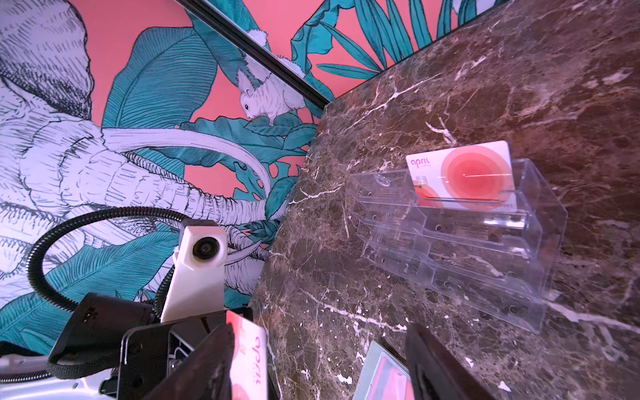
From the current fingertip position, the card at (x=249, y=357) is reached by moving 0.033 metres to the left, 0.025 metres down and 0.007 metres forward.
